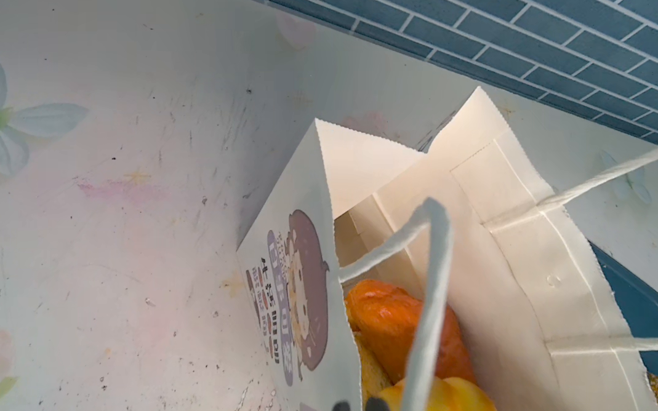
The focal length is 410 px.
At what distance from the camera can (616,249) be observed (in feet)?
2.005

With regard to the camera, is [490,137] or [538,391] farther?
[538,391]

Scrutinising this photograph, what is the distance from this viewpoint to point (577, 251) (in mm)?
200

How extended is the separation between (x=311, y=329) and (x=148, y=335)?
0.869 feet

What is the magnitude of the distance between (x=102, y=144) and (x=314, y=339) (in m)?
0.348

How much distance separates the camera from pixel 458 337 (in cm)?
27.8

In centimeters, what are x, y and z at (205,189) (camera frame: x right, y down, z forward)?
(-12.5, -1.6, 43.8)

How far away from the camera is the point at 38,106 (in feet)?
1.368

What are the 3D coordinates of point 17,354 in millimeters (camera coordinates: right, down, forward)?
(-245, 108, 356)

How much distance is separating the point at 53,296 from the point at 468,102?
0.365 meters

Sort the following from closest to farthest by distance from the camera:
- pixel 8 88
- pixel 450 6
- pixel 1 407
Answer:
pixel 1 407 → pixel 8 88 → pixel 450 6

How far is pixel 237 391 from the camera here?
15.53 inches

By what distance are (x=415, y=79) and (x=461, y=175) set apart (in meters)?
0.380

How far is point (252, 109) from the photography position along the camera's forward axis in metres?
0.485

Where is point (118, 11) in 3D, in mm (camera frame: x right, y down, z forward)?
(-234, -204, 472)

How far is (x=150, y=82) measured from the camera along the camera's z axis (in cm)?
45.7

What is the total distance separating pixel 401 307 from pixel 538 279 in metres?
0.086

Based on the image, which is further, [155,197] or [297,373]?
[155,197]

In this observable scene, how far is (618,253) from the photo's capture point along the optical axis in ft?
1.997

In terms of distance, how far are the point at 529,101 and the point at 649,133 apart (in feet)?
0.985

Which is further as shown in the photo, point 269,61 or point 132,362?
point 269,61

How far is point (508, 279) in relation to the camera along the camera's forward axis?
0.237 m

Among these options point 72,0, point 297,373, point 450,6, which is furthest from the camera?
point 450,6
